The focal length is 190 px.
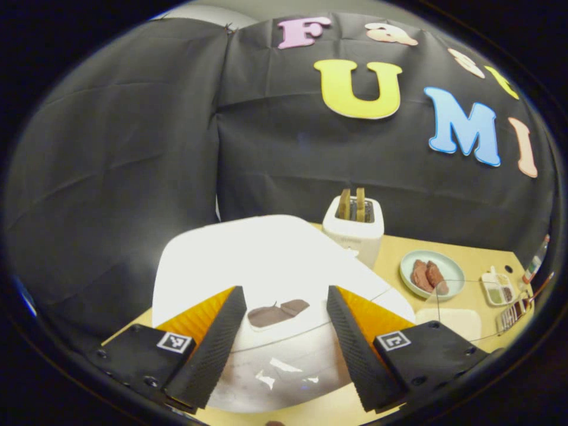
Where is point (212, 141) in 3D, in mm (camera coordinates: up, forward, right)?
(399, 820, -349)

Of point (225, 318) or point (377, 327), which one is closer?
point (377, 327)

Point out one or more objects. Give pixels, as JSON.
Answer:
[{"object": "green plate", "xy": [453, 273]}, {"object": "white rice cooker", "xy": [270, 266]}]

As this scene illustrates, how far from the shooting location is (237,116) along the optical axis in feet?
2.559

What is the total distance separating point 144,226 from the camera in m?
0.630

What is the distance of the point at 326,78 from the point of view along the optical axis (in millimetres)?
563

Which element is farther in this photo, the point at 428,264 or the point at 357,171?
the point at 357,171

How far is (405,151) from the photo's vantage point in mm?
555

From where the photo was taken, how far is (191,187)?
791mm

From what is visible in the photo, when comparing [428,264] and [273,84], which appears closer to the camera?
[428,264]

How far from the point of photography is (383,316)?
9.3cm

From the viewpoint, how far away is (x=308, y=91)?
2.003ft

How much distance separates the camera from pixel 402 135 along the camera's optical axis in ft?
1.760

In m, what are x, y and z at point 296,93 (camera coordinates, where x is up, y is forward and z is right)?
(0.559, 0.633, 0.051)

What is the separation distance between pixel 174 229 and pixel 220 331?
0.809 meters

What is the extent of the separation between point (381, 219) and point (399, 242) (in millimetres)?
297

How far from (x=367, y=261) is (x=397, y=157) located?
45.5 centimetres

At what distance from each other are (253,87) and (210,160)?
0.456m
